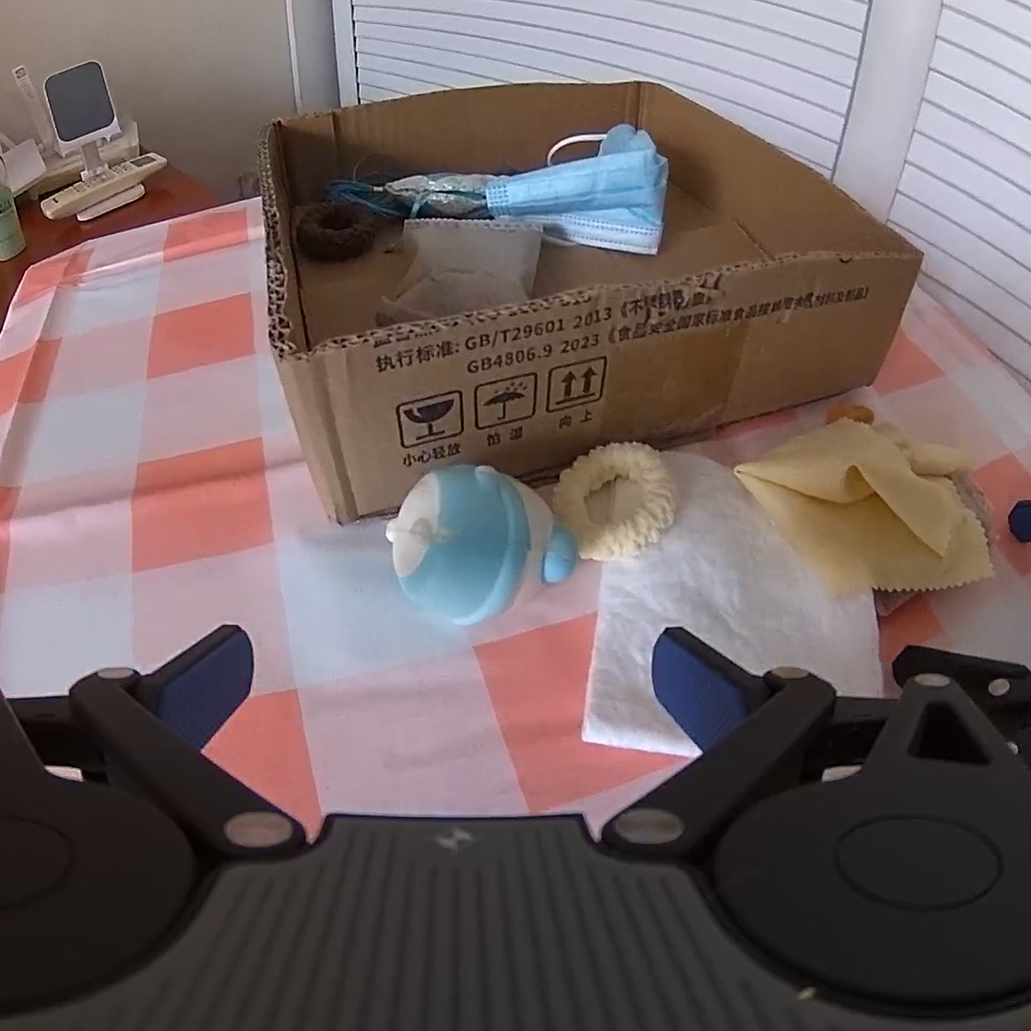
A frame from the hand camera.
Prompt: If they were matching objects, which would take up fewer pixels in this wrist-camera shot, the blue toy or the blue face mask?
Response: the blue face mask

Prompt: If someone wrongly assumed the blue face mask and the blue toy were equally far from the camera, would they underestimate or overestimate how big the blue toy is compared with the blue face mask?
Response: overestimate

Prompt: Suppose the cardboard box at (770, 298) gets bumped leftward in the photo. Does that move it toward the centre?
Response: yes

